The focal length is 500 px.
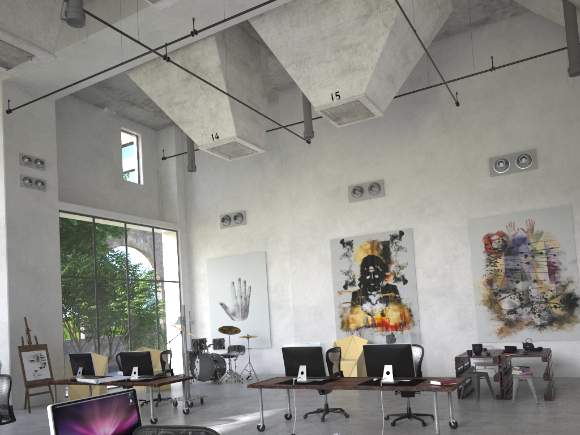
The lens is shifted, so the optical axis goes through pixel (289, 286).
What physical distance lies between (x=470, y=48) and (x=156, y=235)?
125 feet

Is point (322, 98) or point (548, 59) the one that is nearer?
point (322, 98)

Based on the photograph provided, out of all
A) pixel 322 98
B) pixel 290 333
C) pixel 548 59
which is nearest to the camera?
pixel 322 98

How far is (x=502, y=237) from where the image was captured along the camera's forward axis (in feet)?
39.0

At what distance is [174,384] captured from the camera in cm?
1449

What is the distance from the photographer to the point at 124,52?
1105 centimetres

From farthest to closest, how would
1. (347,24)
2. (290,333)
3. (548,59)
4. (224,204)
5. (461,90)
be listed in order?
(224,204)
(290,333)
(461,90)
(548,59)
(347,24)

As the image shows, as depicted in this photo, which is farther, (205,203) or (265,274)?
(205,203)

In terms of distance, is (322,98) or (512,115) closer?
(322,98)

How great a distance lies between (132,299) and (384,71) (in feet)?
91.1

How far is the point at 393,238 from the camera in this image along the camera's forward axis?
1319cm

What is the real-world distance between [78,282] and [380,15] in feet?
81.2

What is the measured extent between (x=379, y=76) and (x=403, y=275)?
5.19 meters

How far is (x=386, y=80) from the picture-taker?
10013 millimetres

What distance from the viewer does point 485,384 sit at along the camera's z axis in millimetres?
10833

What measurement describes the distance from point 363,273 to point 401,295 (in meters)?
1.23

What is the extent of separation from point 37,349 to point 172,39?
297 inches

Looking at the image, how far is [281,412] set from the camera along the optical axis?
360 inches

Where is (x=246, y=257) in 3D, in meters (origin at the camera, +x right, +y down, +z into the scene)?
(-1.40, -0.94, 16.02)

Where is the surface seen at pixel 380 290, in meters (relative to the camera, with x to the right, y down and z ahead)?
(2.44, 0.10, 13.33)

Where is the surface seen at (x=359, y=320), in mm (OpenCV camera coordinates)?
(1898, 935, 13610)

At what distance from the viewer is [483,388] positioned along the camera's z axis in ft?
33.9

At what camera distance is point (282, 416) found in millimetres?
8815
